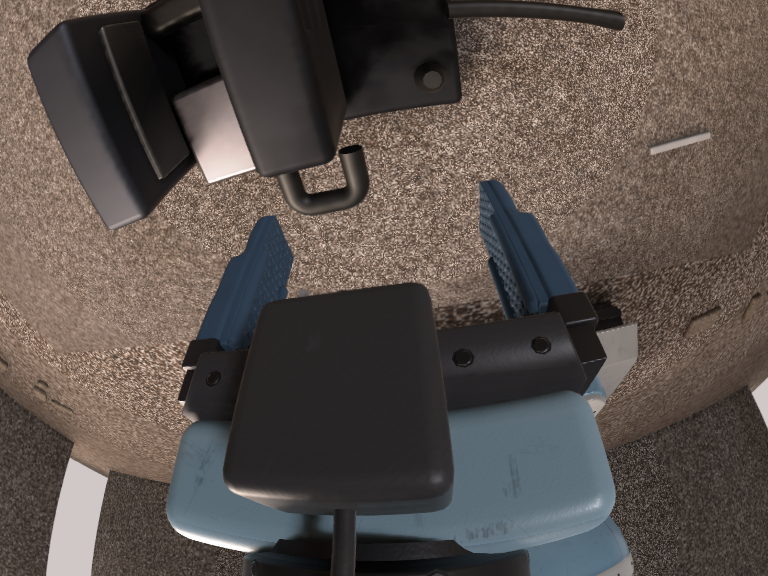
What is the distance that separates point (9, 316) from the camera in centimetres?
53.9

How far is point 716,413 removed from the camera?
1.437 metres

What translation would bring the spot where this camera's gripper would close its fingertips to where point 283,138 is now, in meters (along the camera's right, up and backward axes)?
(-0.052, 0.049, -0.008)

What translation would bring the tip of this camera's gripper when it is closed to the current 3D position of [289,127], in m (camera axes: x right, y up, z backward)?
(-0.048, 0.053, -0.004)

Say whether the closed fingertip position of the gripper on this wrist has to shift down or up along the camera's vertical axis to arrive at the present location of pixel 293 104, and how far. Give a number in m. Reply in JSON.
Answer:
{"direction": "up", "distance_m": 0.063}

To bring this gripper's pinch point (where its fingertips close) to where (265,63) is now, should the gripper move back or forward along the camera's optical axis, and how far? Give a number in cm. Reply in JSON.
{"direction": "back", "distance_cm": 2.2}

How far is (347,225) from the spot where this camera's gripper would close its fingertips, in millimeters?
270

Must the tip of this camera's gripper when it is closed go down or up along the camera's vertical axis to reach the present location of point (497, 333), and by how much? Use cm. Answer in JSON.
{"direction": "down", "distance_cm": 4.2}

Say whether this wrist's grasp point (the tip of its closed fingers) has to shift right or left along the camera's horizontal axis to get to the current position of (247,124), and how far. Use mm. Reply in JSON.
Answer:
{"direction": "left", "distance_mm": 71}

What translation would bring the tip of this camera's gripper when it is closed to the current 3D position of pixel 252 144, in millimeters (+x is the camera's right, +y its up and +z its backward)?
(-71, 48, -9)

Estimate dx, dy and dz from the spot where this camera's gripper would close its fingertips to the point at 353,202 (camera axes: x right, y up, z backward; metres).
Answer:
(-0.018, 0.026, -0.064)

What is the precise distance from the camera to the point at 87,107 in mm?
127

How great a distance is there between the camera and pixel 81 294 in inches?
18.60

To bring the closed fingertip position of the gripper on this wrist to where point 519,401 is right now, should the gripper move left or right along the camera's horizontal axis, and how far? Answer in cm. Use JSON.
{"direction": "right", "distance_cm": 2.9}

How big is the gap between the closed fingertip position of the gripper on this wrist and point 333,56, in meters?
0.165

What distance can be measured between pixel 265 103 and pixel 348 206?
92mm

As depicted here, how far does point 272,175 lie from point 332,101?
6.1 cm

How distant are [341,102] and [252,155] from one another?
0.318 ft

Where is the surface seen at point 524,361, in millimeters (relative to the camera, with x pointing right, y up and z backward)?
(30, -15, -65)

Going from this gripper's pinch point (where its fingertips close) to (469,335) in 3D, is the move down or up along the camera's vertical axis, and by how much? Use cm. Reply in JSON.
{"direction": "down", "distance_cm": 4.2}
